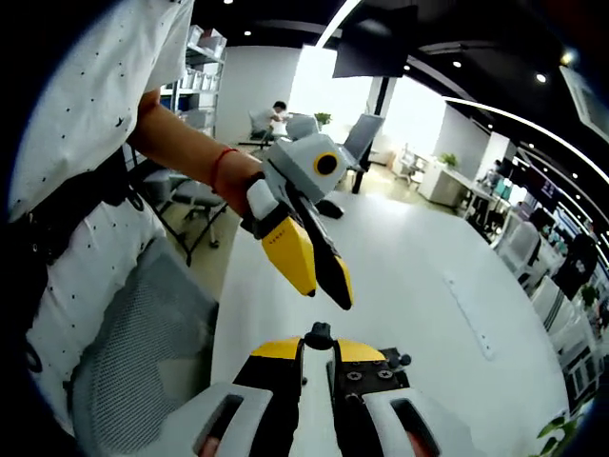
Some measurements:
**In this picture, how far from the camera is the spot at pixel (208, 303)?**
30.4cm

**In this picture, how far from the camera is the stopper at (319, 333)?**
11.3cm

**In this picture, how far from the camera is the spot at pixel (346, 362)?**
8.1cm

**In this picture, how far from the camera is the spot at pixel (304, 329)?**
32.2cm

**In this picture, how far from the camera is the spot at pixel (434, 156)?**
399.4cm

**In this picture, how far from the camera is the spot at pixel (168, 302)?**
21.8cm

